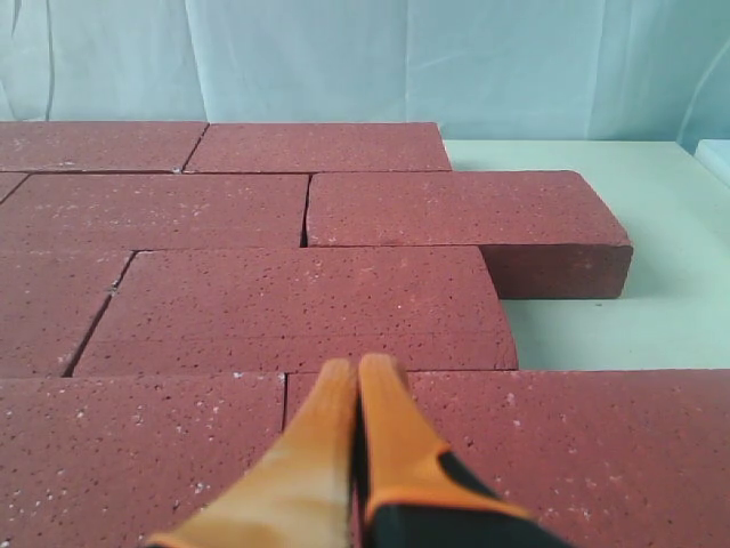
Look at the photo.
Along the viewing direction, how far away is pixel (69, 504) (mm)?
Approx. 234 mm
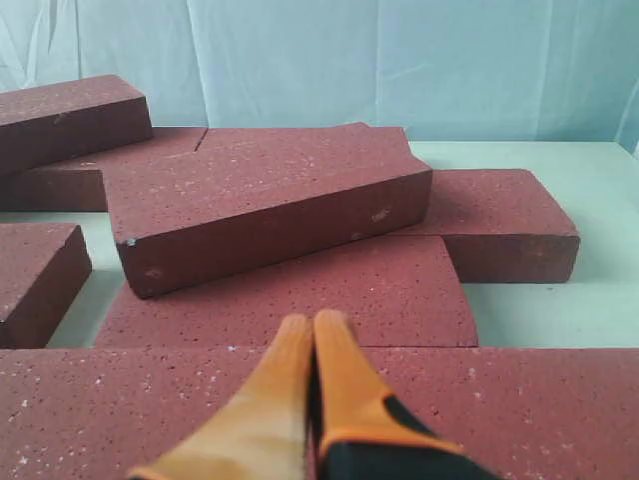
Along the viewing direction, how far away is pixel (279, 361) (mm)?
Approx. 91 mm
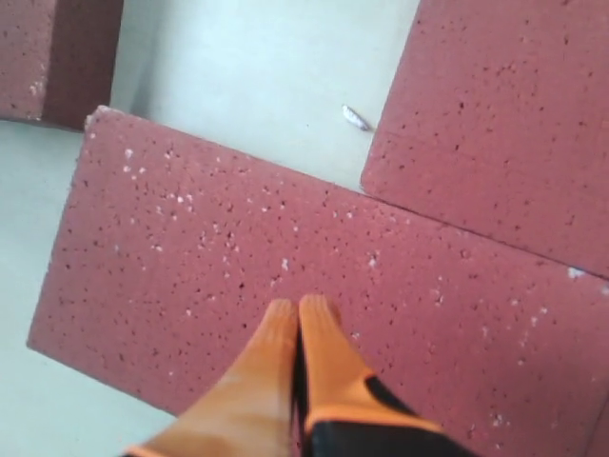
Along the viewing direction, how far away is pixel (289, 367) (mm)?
Approx. 84 mm
